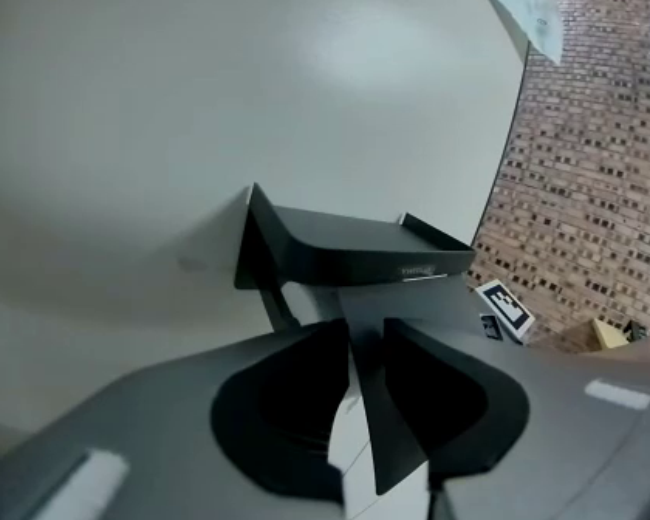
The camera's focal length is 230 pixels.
How far is the spot at [181, 45] located from the spot at [166, 288]?
(A) 18.6cm
(B) 28.3cm
A

What's the depth to the spot at [166, 288]?
(A) 19.1cm
(B) 4.6cm
(C) 9.4cm
A

Please estimate how far the spot at [548, 328] lies from the spot at [152, 248].
(A) 225.5cm
(B) 355.6cm
(C) 560.8cm
A

